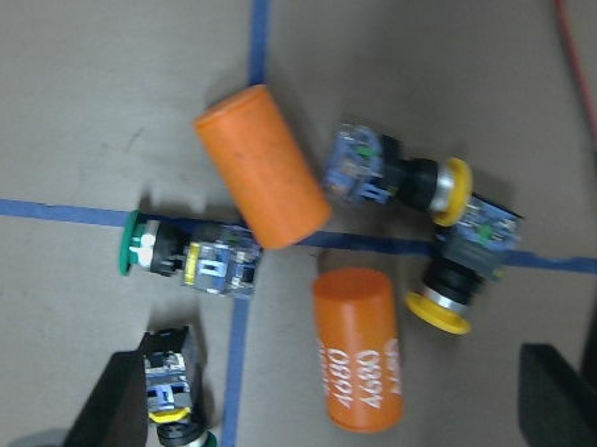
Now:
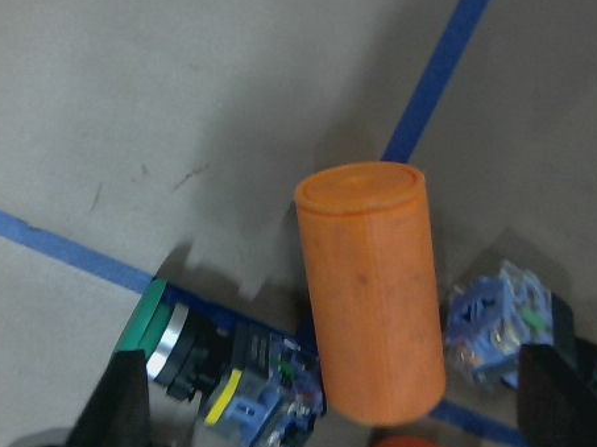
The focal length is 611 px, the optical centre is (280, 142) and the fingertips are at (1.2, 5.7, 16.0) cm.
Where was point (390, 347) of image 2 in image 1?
[273, 192]
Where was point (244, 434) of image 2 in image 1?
[215, 284]
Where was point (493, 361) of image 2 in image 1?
[349, 185]
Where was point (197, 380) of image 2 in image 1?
[175, 260]
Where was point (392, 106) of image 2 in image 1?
[239, 52]
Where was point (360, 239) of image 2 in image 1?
[228, 131]
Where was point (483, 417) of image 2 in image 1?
[385, 238]
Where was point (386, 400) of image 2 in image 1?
[285, 227]
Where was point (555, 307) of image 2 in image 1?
[385, 142]
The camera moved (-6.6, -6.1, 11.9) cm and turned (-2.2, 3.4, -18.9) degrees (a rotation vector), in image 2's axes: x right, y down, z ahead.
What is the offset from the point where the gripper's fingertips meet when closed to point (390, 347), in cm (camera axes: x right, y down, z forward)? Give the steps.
In image 1: (273, 192)
Lens distortion: small
Without the rotation = (273, 192) rotated by (2.2, -3.4, 18.9) degrees = (225, 158)
Shift in y = 158 - 347 = -189 px
Pixels from centre = 158 - 142 = 16 px
Depth = (focal length * move down - pixels from centre * move ahead) / shift = (611 * (-6.1) - 16 * 11.9) / (-189) = (-3727.1 - 190.4) / (-189) = -3917.5 / (-189) = 20.7 cm
Right of the camera = (x - centre x) * depth / focal length = (390 - 280) * 20.7 / 611 = 3.7 cm
Down from the camera = (y - centre y) * depth / focal length = (347 - 142) * 20.7 / 611 = 6.9 cm
Offset = (right, down, depth) - fingertips = (3.7, 6.9, 20.7) - (1.2, 5.7, 16.0) = (2.5, 1.2, 4.7) cm
If I closed now, would that point be between the fingertips? no
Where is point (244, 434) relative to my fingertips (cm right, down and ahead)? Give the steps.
In image 1: (215, 284)
Lens distortion: small
Without the rotation = (215, 284) rotated by (2.2, -3.4, 18.9) degrees = (140, 227)
Shift in y = 227 - 434 = -207 px
Pixels from centre = 227 - 142 = 85 px
Depth = (focal length * move down - pixels from centre * move ahead) / shift = (611 * (-6.1) - 85 * 11.9) / (-207) = (-3727.1 - 1011.5) / (-207) = -4738.6 / (-207) = 22.9 cm
Right of the camera = (x - centre x) * depth / focal length = (244 - 280) * 22.9 / 611 = -1.3 cm
Down from the camera = (y - centre y) * depth / focal length = (434 - 142) * 22.9 / 611 = 10.9 cm
Offset = (right, down, depth) - fingertips = (-1.3, 10.9, 22.9) - (1.2, 5.7, 16.0) = (-2.5, 5.2, 6.9) cm
If I closed now, would that point be between the fingertips? no
